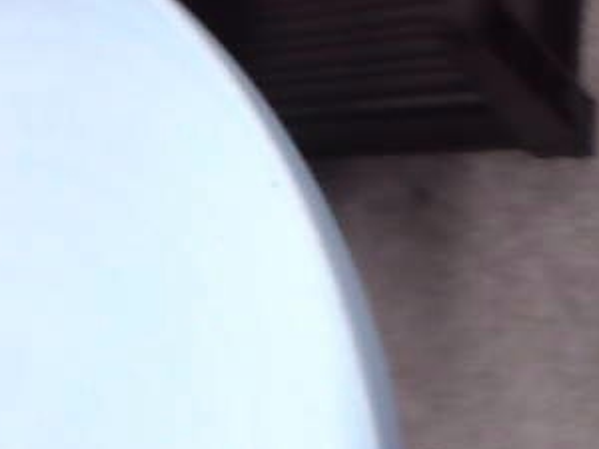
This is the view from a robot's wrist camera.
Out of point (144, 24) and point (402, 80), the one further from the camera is point (402, 80).
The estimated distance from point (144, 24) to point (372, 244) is 4.9 inches.
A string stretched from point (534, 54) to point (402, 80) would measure 2.6 inches.
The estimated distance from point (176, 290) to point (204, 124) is 1.1 inches.
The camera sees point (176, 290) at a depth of 6.3 inches.
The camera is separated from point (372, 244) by 10.4 inches.
